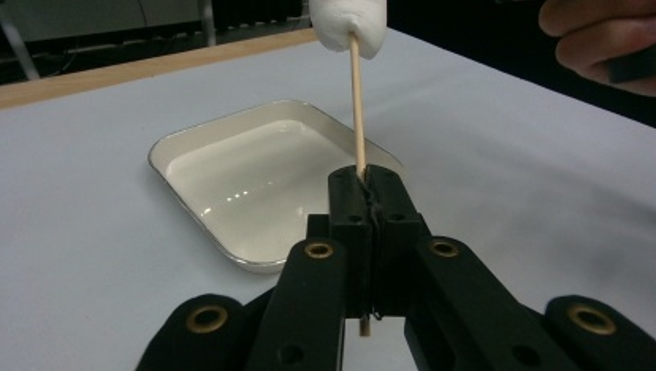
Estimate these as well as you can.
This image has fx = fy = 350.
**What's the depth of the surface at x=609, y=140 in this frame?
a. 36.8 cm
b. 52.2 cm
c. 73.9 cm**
a. 36.8 cm

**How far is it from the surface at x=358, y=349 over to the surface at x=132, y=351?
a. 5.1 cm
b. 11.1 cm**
b. 11.1 cm

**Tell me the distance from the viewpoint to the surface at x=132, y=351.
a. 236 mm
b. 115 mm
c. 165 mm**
c. 165 mm

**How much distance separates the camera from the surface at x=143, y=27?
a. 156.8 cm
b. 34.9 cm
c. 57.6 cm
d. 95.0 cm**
a. 156.8 cm

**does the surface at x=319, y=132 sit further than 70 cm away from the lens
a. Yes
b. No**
b. No

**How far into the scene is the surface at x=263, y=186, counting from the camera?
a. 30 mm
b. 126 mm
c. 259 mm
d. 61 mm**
c. 259 mm

